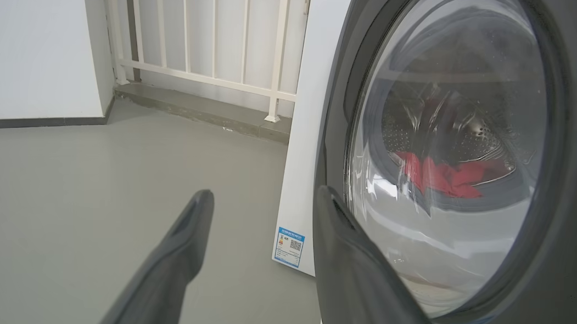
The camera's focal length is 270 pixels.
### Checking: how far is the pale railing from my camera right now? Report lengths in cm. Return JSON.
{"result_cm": 115.5}

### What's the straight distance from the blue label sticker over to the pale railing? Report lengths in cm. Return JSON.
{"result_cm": 96.1}

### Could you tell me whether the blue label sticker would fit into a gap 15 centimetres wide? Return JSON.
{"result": true}

